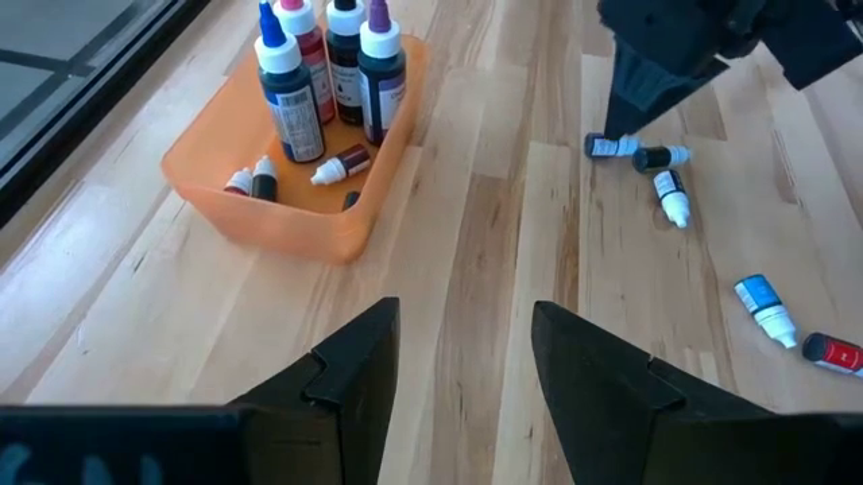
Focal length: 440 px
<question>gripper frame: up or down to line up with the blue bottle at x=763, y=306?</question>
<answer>Down</answer>
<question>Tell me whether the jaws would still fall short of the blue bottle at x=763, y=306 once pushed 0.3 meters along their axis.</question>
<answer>No</answer>
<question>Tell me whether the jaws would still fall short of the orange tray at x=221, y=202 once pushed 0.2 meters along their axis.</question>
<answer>No</answer>
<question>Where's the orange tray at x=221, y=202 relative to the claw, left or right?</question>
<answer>Left</answer>
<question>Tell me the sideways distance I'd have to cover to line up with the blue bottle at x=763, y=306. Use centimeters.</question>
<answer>20.5 centimeters to the right</answer>
